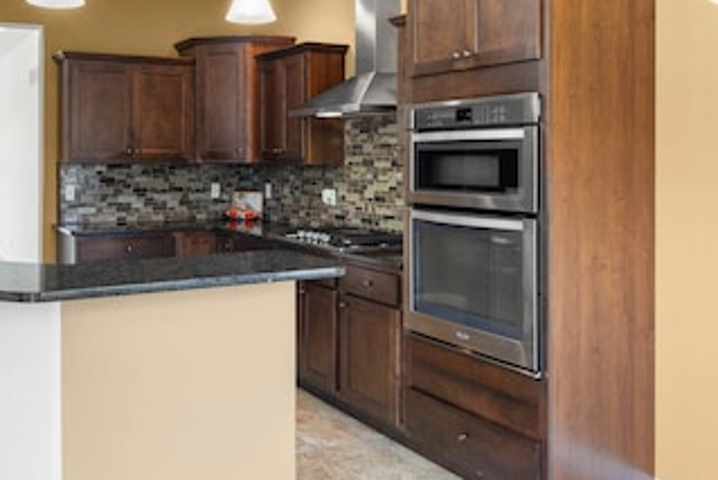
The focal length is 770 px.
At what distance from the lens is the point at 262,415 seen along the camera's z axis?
2672mm

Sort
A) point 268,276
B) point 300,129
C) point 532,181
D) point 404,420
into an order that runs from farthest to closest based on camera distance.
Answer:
point 300,129 > point 404,420 > point 532,181 > point 268,276

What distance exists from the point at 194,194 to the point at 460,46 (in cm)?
318

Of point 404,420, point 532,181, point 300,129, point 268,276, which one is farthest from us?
point 300,129

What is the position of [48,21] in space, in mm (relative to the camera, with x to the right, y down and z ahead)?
(-2273, -1605, 5301)

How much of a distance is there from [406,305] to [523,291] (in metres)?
0.74

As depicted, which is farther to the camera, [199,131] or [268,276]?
[199,131]

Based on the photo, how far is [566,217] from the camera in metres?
3.15

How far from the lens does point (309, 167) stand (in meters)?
5.60

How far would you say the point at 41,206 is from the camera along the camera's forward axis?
544cm

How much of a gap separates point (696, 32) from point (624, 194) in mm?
678

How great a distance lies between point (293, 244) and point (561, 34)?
208 cm

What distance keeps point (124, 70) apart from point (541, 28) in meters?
3.32

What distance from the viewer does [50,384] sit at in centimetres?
223

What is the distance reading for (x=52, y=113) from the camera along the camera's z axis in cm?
534

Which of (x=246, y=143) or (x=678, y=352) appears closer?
(x=678, y=352)

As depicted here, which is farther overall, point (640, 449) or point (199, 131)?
point (199, 131)

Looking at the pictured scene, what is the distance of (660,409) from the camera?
3.52m

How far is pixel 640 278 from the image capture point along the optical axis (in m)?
3.45

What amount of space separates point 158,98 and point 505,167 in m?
3.13

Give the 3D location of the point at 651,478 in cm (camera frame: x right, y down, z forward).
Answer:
(116, 96, 355)

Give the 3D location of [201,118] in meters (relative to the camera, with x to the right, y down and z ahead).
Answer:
(-1.17, -0.90, 5.61)

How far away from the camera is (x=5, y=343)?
224cm
